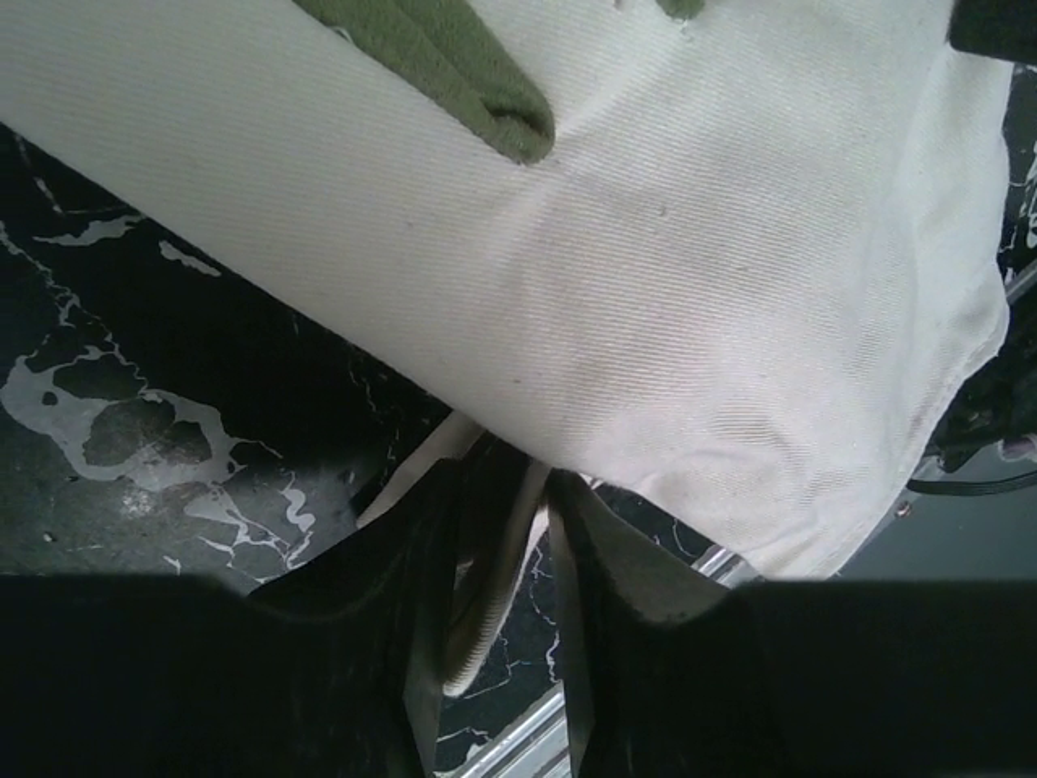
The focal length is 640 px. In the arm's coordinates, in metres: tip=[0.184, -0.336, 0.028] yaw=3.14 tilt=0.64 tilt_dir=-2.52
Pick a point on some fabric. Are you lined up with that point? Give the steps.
Fabric: at (725, 308)
Where the gripper would land if it went straight down: (502, 474)
Error right in the image ≈ 0.032 m
Error up in the image ≈ 0.045 m
Image right, in the arm's axes = (cos(yaw), sin(yaw)) = (cos(3.14), sin(3.14)) = (-1.000, 0.002)
Image up, in the arm's axes = (-sin(yaw), cos(yaw)) = (-0.002, -1.000)
Move = error right × image right + error up × image up = 0.032 × (-1.000, 0.002) + 0.045 × (-0.002, -1.000) = (-0.032, -0.045) m
Goal = tip + move = (0.184, -0.336) + (-0.032, -0.045) = (0.152, -0.381) m
Length of the move = √((-0.032)² + (-0.045)²) = 0.055 m
Lined up (within 0.02 m)? 0.055 ≥ 0.02, so no
